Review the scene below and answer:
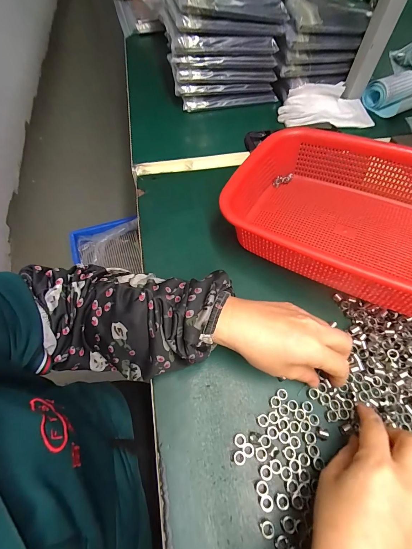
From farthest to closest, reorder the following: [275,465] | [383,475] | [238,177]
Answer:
[238,177], [275,465], [383,475]

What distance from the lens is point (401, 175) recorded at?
1.145 feet

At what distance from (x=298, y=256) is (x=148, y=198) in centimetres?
24.4

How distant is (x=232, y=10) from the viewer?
439mm

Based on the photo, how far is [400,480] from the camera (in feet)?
0.61

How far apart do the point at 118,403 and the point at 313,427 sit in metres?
0.28

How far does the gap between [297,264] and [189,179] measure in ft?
0.74

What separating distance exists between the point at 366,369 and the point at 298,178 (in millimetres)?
286

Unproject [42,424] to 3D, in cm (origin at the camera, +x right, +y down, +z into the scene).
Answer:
(-12.0, 11.0, 20.9)

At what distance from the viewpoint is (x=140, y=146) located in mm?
639

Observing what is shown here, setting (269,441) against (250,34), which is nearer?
(269,441)

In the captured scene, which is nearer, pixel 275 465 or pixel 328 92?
pixel 275 465

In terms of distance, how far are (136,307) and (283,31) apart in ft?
1.79

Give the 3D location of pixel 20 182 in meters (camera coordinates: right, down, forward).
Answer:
(-1.073, -0.536, 1.600)

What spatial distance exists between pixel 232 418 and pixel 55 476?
14.9cm

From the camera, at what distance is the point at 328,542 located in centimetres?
17.8

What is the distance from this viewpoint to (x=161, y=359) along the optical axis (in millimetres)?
259

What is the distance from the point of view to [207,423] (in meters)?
0.27

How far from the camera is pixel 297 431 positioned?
26.0 centimetres

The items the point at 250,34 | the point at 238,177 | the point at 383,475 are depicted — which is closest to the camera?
the point at 383,475

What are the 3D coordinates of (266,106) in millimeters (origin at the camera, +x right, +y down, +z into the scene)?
(125, -349, 553)

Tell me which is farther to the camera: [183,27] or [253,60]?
[253,60]

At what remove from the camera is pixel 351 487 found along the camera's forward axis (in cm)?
18.9
